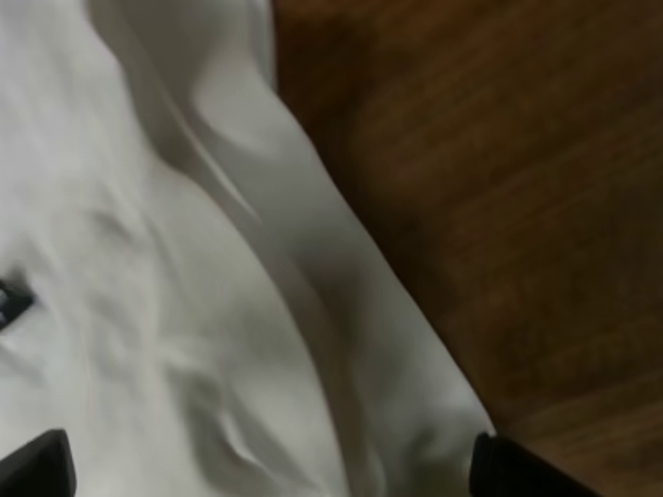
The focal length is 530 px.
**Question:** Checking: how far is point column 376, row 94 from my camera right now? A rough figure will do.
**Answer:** 11 cm

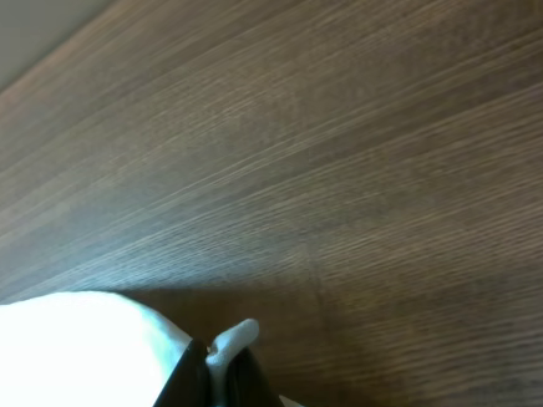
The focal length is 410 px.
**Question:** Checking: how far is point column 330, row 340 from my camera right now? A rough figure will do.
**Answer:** 24 cm

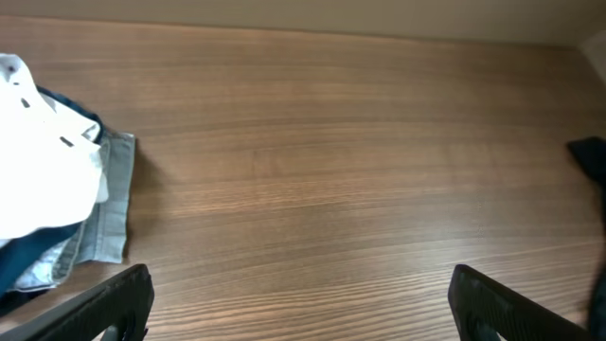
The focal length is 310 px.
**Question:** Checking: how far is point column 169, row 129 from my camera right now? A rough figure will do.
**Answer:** 49 cm

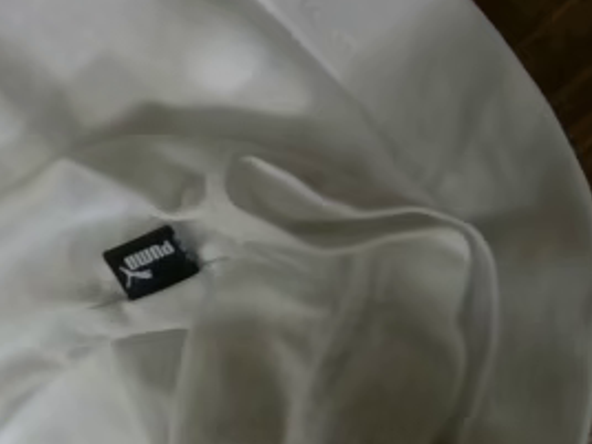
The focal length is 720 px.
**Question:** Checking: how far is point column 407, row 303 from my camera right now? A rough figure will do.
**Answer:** 13 cm

